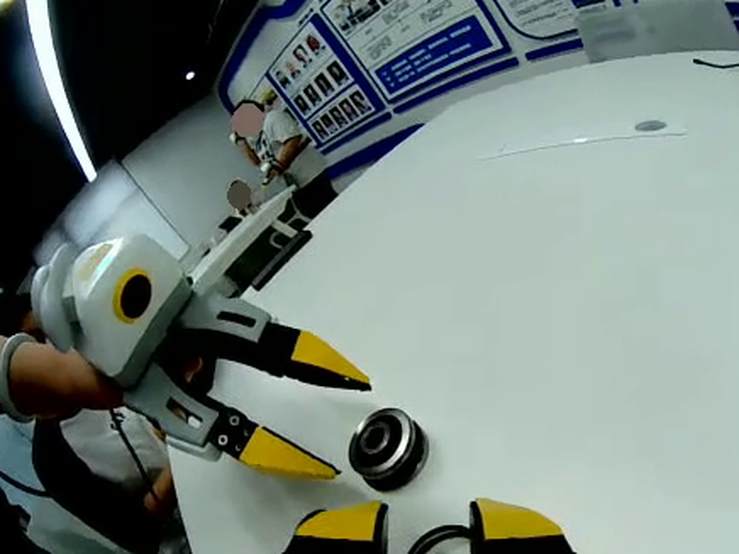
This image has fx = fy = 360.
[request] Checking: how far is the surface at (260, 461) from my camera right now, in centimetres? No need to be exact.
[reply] 16 cm
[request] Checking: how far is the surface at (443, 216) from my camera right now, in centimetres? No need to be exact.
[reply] 39 cm
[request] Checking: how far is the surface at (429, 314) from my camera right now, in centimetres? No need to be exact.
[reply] 26 cm
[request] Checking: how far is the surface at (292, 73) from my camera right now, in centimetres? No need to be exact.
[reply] 299 cm
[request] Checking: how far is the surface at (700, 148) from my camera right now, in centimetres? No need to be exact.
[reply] 21 cm
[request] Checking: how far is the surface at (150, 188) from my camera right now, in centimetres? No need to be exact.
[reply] 374 cm
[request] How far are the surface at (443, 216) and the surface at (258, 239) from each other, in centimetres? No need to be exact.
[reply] 199 cm
